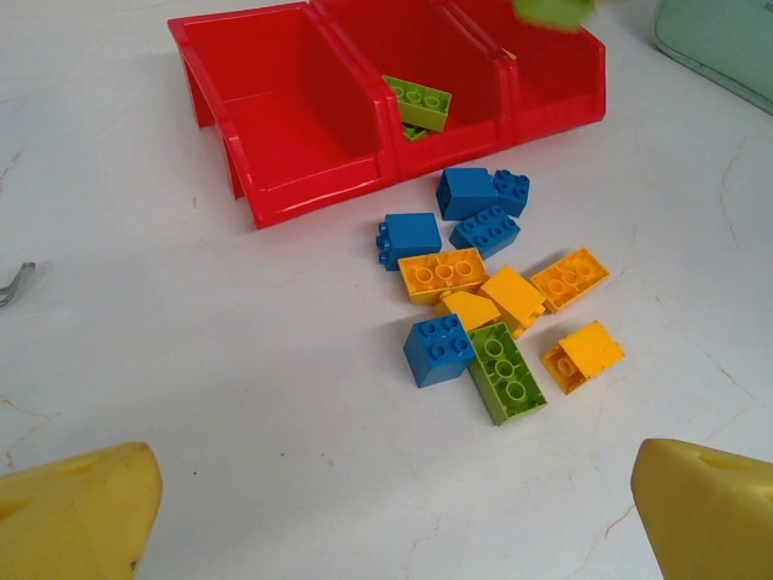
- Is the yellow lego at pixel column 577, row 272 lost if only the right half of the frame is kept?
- No.
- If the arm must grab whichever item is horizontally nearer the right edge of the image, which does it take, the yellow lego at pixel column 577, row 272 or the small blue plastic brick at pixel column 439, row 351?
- The yellow lego.
